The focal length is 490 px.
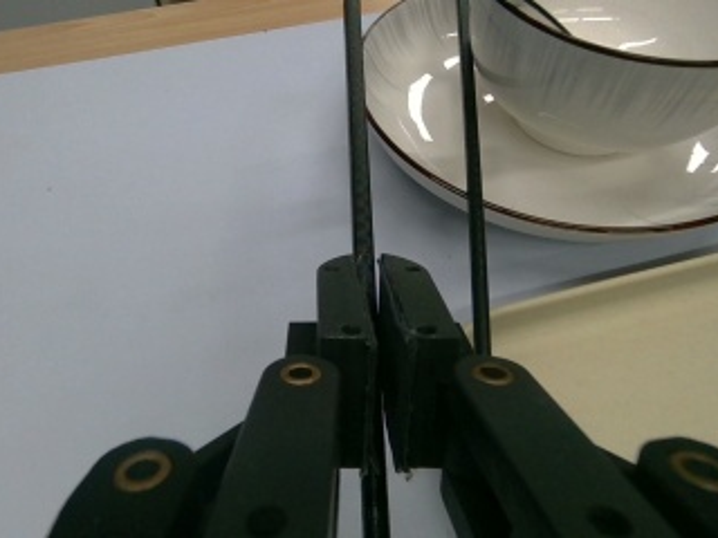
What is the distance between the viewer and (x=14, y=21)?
1.044m

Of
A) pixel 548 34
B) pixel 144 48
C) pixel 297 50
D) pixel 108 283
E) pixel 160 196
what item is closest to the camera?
pixel 548 34

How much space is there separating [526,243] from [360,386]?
144 millimetres

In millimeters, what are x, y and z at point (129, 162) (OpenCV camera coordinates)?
(-111, -51, 225)

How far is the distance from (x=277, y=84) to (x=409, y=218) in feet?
0.380

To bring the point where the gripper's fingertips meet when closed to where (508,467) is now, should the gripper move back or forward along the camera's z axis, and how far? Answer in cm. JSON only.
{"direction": "back", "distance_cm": 5.9}

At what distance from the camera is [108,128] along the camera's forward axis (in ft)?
0.784

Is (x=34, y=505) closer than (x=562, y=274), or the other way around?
(x=34, y=505)

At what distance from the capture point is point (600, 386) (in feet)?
0.543

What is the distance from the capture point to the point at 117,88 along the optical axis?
0.848ft

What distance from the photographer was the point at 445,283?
190mm

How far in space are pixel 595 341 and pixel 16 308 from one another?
215 millimetres

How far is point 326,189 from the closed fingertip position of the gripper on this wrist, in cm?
11.3

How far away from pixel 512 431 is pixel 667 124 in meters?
0.157

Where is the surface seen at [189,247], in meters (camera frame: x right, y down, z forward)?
(-0.070, -0.009, 0.197)

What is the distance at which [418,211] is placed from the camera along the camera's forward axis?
0.690 ft

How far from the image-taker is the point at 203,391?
162 millimetres

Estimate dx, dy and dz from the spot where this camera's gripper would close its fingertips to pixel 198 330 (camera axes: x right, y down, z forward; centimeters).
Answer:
(-5.9, 1.5, 6.1)

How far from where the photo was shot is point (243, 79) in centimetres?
26.4

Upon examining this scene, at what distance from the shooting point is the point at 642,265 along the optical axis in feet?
0.645

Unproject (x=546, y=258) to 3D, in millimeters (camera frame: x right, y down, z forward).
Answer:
(73, -4, 198)

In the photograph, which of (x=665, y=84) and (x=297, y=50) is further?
(x=297, y=50)

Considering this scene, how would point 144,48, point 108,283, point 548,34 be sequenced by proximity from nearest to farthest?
point 548,34 < point 108,283 < point 144,48

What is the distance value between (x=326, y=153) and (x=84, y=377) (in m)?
0.140

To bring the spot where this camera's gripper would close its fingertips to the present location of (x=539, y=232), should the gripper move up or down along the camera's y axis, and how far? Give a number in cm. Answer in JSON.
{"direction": "up", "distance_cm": 2.1}

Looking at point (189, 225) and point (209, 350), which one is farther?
point (189, 225)

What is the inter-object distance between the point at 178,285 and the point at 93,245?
0.150ft
